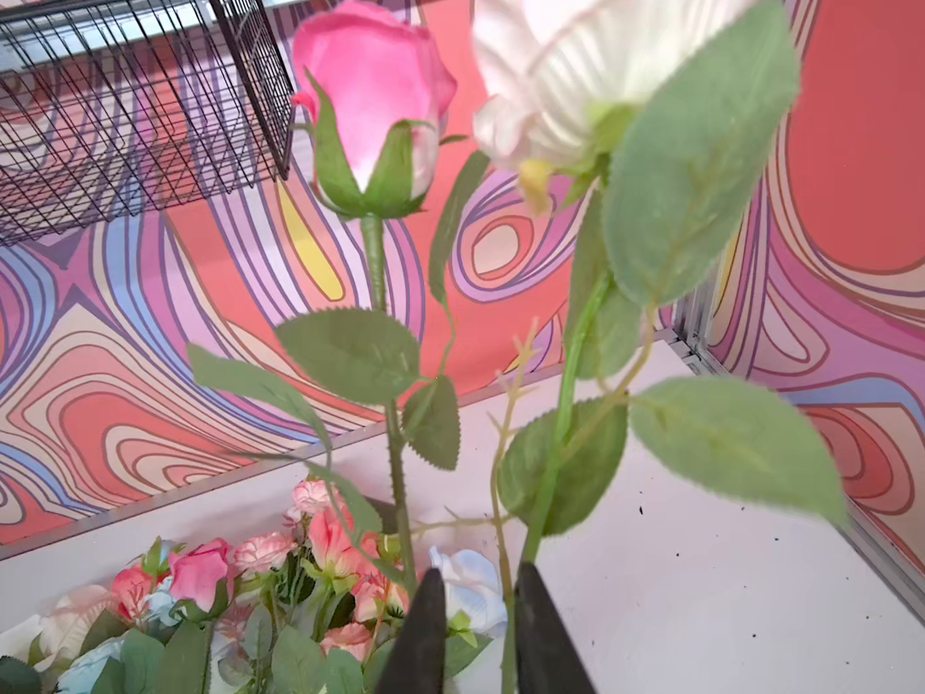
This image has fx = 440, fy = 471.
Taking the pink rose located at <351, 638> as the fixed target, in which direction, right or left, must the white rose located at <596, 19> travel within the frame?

Left

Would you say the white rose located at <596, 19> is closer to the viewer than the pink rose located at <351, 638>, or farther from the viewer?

Closer

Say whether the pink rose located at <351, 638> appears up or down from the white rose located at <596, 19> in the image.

Down

